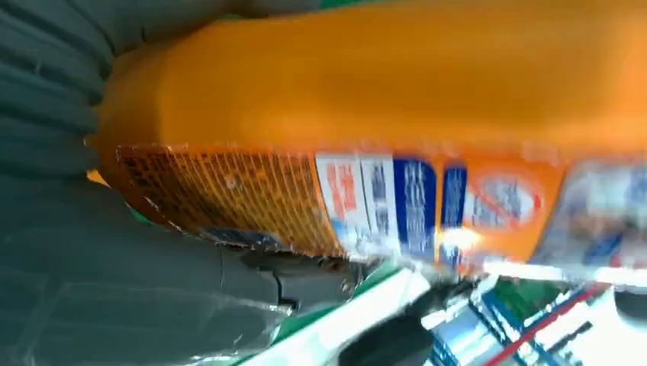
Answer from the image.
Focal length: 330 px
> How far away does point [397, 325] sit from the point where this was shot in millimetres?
Seen from the camera, point [397, 325] lies at a depth of 961 millimetres.
